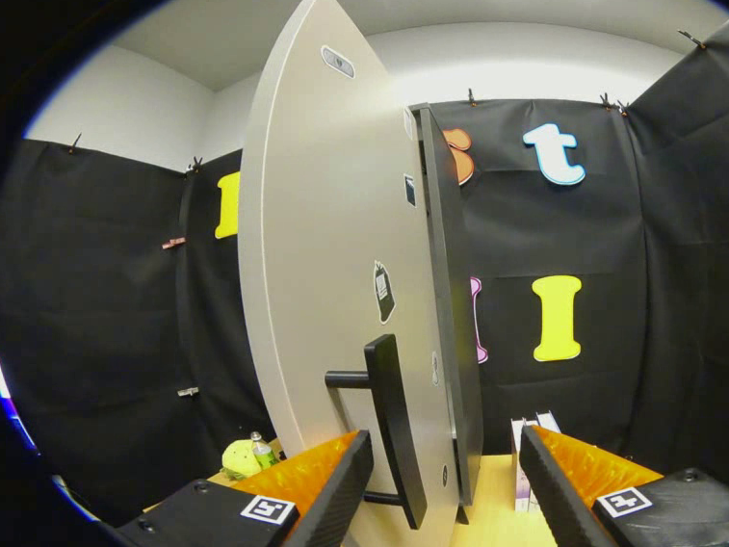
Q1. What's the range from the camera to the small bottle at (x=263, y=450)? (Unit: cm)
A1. around 69.1 centimetres

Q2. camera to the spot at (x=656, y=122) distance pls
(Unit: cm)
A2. around 55.8 centimetres

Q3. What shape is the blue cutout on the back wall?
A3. A lowercase letter t

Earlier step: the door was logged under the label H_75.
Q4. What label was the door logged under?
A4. The door was logged under the label H_75.

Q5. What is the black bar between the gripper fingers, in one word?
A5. Handle

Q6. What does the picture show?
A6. A gripper with orange fingers is in front of an open pale door with a black handle, in a booth hung with black cloth and colourful letter cutouts.

